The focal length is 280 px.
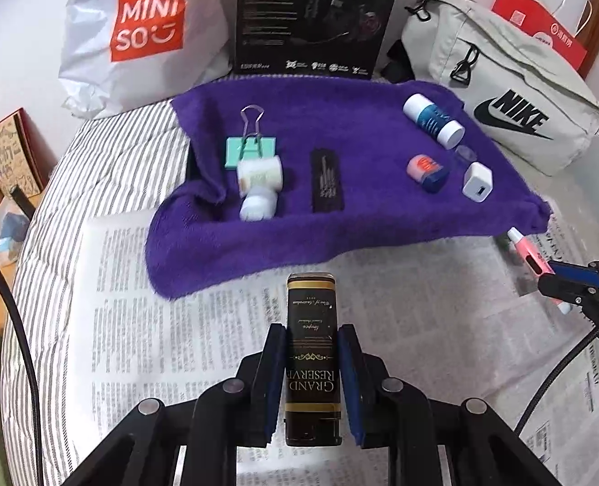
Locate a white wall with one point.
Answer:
(10, 51)

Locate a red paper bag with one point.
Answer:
(542, 32)

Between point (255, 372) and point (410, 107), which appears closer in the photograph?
point (255, 372)

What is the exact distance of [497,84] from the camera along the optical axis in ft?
0.889

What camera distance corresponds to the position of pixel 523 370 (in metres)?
0.152

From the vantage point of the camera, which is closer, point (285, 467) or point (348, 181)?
point (285, 467)

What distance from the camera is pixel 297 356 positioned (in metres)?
0.110

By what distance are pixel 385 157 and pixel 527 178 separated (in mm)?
258

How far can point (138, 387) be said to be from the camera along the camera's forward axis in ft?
0.438

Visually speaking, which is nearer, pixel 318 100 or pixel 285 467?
pixel 285 467

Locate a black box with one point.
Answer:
(315,10)

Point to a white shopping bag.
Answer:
(142, 32)

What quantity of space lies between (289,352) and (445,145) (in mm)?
291

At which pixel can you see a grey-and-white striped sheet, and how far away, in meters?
(101,173), 0.231 meters

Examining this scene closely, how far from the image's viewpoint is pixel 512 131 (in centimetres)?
30.5

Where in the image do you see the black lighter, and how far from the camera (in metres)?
(311,355), 0.110 metres

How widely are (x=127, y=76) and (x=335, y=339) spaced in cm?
34.9

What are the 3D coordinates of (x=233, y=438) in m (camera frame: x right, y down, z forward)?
(-0.018, 0.051, 0.059)

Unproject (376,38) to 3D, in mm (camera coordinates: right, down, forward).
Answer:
(108, -302, 316)

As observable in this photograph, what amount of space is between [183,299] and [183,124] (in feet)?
0.505

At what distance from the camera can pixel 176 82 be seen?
28.7cm

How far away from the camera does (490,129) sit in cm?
32.5

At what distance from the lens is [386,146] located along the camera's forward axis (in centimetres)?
27.4
